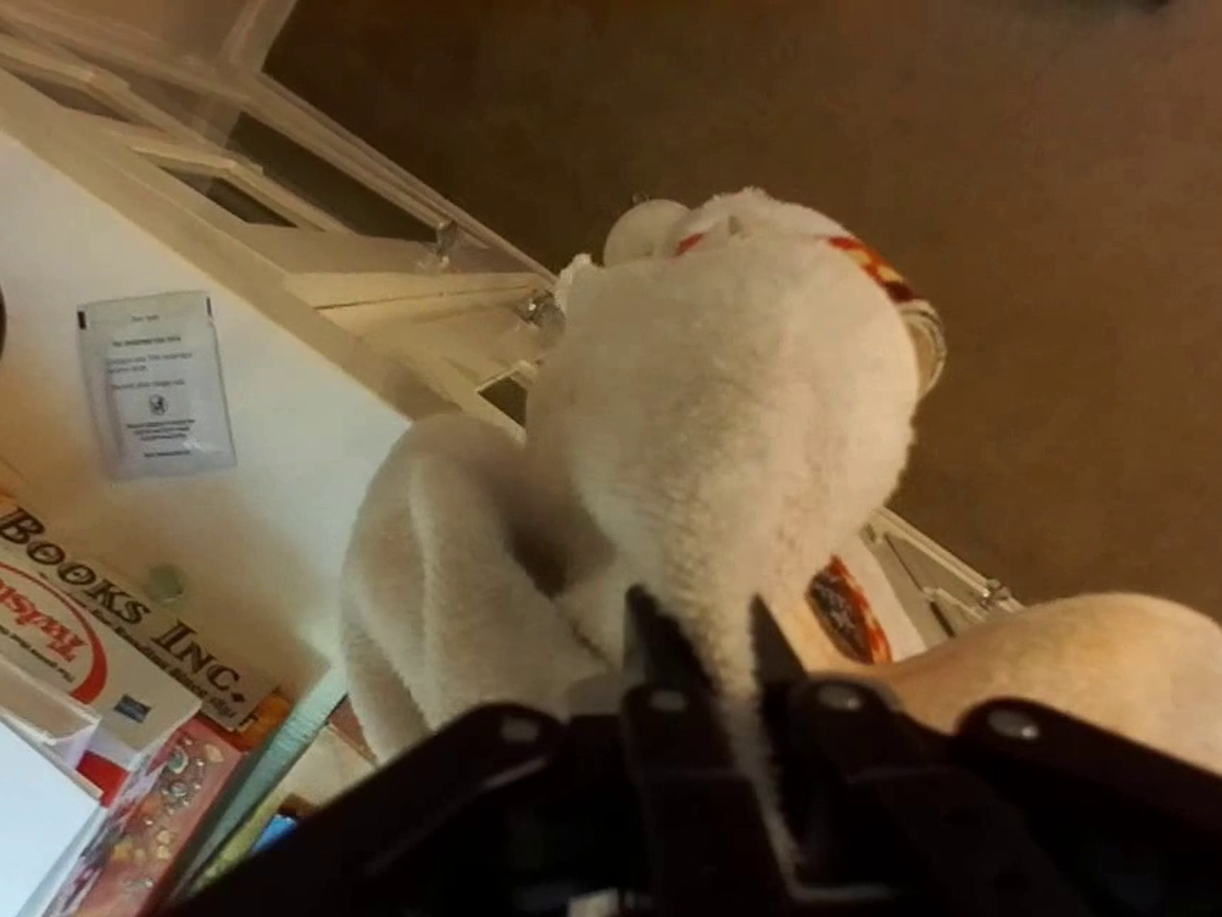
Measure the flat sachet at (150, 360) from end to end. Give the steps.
True size ≈ 8.1 cm
Endpoints: (141, 296), (169, 478)
Apparent size = √((169 − 141)² + (478 − 296)²) = 184 px
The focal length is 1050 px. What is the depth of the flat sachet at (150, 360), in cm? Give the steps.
Depth = focal length × true size / apparent size = 1050 × 8.1 / 184 = 46.2 cm
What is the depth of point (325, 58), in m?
1.459
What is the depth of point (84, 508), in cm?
49.2
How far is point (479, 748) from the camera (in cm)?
11.6
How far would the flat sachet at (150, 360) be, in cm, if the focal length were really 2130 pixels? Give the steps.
Depth = focal length × true size / apparent size = 2130 × 8.1 / 184 = 93.8 cm
